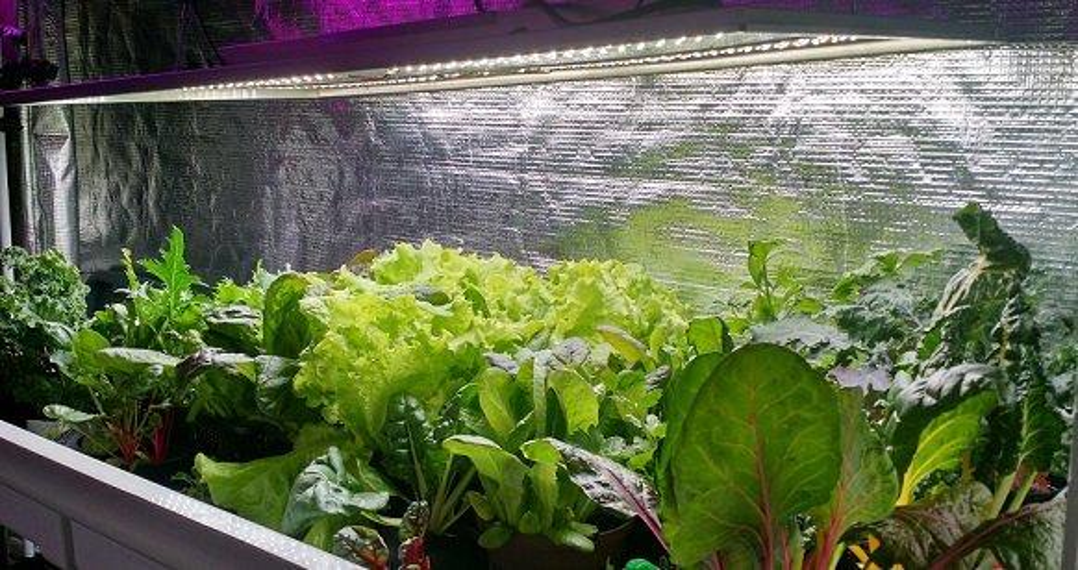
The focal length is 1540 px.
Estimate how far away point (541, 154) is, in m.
2.185
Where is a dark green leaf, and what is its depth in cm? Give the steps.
Location: (934, 404)
Edges: (889, 439), (988, 365)
Apparent span = √((988 - 889)² + (439 - 365)²) = 124 px
Actual span ≈ 10.9 cm
Depth = focal length × actual span / apparent span = 1540 × 10.9 / 124 = 135.4 cm
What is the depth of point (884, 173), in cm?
178.5
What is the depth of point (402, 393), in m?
1.675
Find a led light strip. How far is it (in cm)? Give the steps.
Location: (538, 61)
Edges: (182, 89), (871, 39)
Apparent span = √((871 - 182)² + (89 - 39)²) = 691 px
Actual span ≈ 76.6 cm
Depth = focal length × actual span / apparent span = 1540 × 76.6 / 691 = 170.7 cm
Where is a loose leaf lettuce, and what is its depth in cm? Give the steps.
Location: (263, 478)
Edges: (213, 500), (347, 441)
Apparent span = √((347 - 213)² + (500 - 441)²) = 146 px
Actual span ≈ 16.2 cm
Depth = focal length × actual span / apparent span = 1540 × 16.2 / 146 = 170.9 cm
